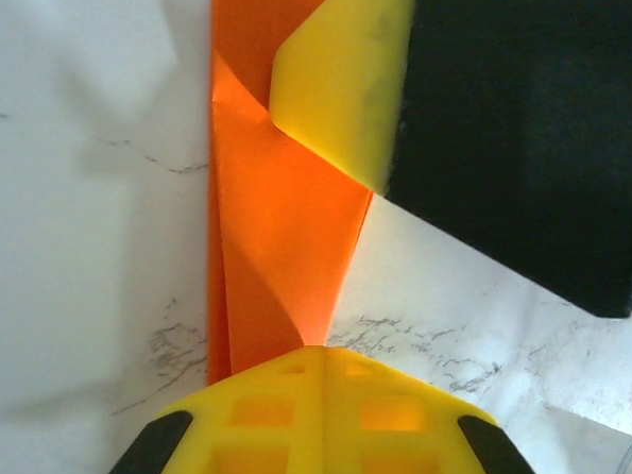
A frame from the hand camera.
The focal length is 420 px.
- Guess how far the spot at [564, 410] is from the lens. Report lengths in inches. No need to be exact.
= 7
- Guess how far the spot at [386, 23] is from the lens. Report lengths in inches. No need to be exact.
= 2
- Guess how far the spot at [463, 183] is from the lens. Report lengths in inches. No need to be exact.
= 2
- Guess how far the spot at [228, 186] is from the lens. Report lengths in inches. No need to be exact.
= 3
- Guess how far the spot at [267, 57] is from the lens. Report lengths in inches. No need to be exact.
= 3
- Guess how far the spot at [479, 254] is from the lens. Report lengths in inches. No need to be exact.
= 5
